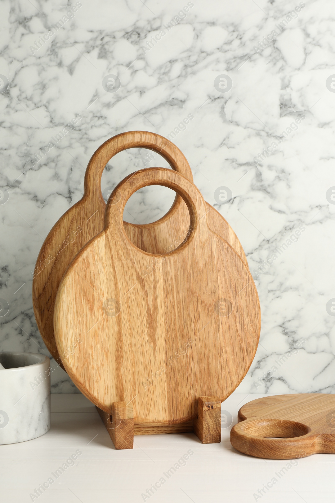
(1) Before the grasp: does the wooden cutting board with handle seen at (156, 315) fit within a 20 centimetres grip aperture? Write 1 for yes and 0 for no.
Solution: 0
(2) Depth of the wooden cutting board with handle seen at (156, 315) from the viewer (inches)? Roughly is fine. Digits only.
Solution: 35
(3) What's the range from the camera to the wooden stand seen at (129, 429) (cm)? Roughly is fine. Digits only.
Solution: 86
